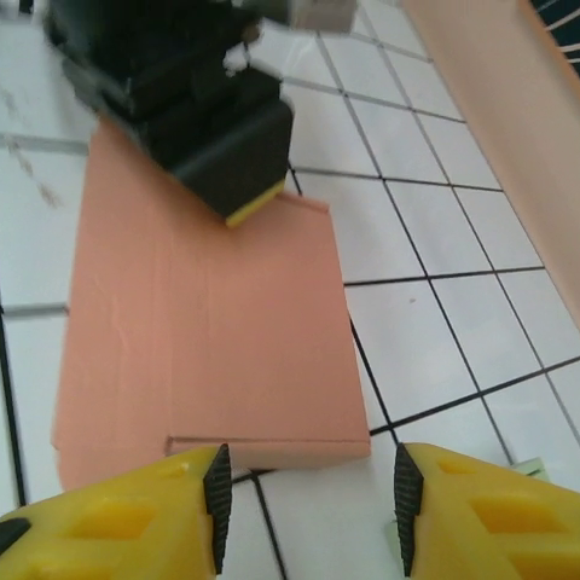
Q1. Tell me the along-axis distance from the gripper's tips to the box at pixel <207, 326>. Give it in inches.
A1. 4.5

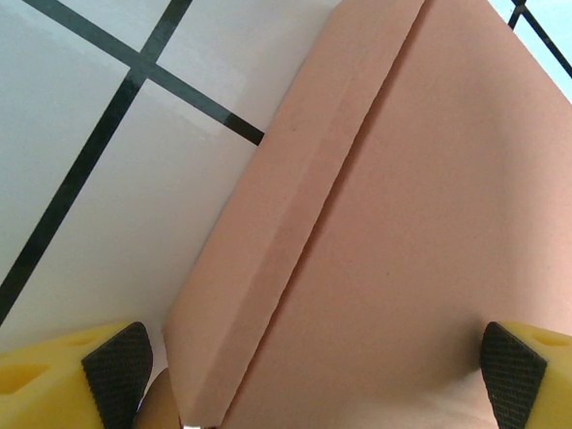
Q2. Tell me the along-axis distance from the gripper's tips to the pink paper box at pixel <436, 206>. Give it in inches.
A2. 0.3

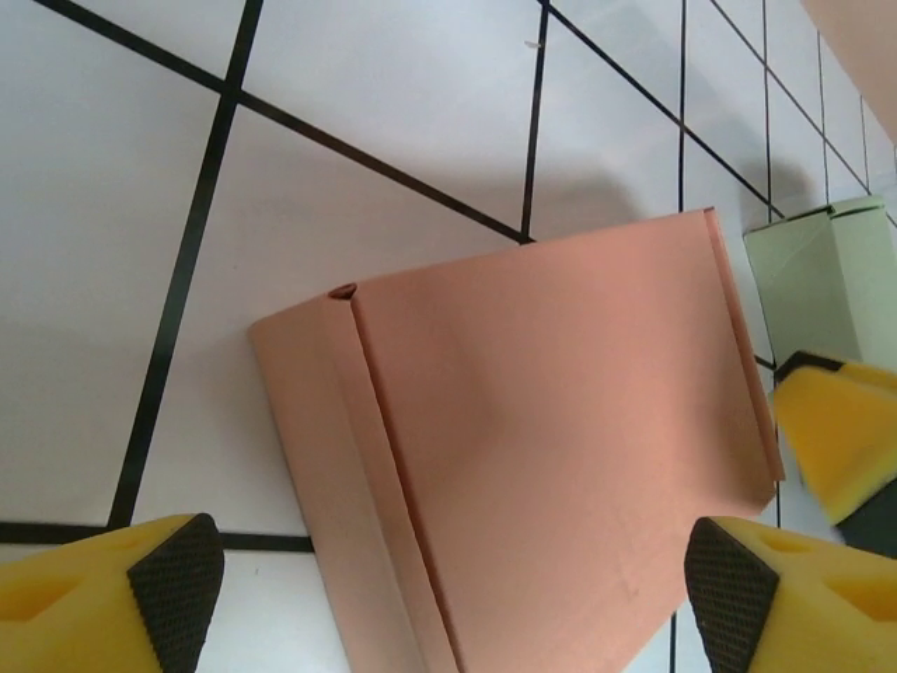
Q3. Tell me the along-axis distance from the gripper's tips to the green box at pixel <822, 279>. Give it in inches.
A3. 7.7

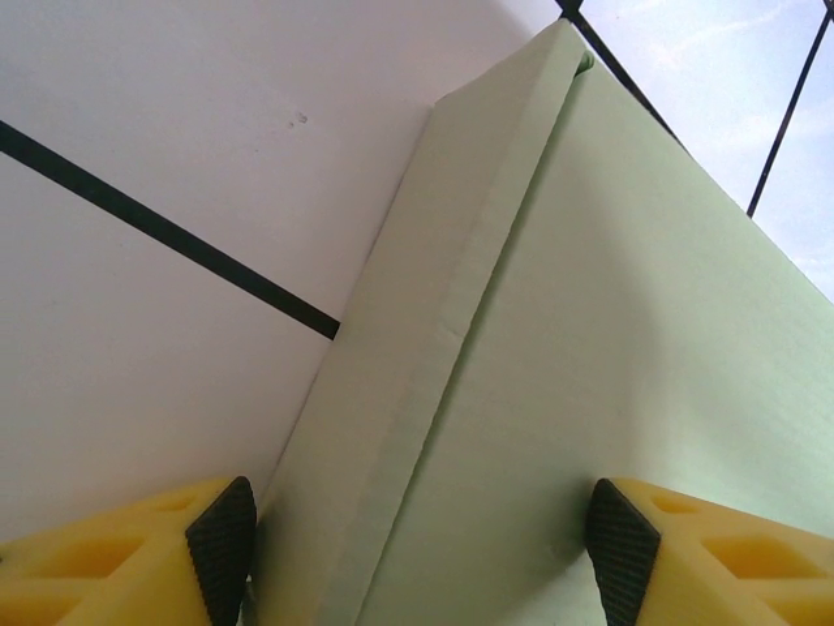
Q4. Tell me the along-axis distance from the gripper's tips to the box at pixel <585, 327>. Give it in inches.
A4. 0.4

